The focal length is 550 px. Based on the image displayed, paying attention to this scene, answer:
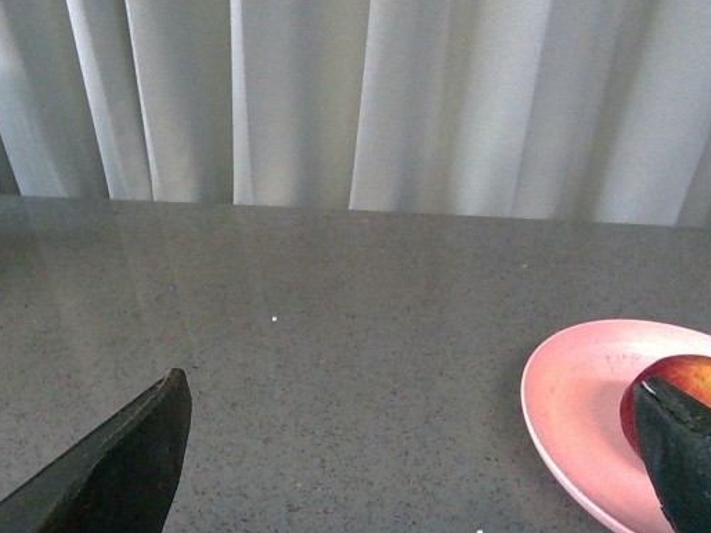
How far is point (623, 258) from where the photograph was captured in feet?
2.047

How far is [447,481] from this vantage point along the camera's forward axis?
367 mm

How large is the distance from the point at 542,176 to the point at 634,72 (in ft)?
0.487

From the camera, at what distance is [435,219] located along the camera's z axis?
0.707 meters

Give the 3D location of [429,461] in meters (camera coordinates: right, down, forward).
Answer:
(0.052, 0.136, 0.381)

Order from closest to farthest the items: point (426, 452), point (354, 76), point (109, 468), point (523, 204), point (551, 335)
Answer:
point (109, 468), point (426, 452), point (551, 335), point (354, 76), point (523, 204)

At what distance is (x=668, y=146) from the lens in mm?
645

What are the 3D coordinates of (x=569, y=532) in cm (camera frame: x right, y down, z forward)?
(13.2, 16.4, 33.6)

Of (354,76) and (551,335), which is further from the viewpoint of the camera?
(354,76)

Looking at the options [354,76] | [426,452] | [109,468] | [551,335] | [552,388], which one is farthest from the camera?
[354,76]

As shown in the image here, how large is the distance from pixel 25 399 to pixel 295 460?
0.747ft

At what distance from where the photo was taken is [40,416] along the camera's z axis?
1.373 ft

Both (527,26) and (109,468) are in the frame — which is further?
(527,26)

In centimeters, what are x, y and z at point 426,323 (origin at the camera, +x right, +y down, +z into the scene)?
(6.7, 5.3, 51.9)

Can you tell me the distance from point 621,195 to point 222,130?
1.678 feet

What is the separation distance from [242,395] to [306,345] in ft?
0.256

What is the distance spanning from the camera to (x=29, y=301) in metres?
0.551

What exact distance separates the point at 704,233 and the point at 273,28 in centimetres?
57.3

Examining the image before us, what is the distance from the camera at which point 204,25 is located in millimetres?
634

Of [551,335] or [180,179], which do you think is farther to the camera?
[180,179]

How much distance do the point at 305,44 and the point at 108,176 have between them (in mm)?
323

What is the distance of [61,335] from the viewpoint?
19.79 inches

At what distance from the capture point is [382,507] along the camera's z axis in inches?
13.81
